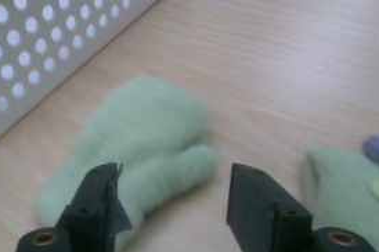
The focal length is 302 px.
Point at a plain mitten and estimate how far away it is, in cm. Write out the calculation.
Pixel: (144, 143)
Opposite edges: (80, 133), (172, 197)
Size in the image = √((172 − 80)² + (197 − 133)²) = 112 px
True size ≈ 6.5 cm
Distance = focal length × true size ÷ size in the image = 302 × 6.5 ÷ 112 = 17.5 cm
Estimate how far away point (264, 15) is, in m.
0.252
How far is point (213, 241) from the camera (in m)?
0.152
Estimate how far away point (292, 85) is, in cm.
20.4
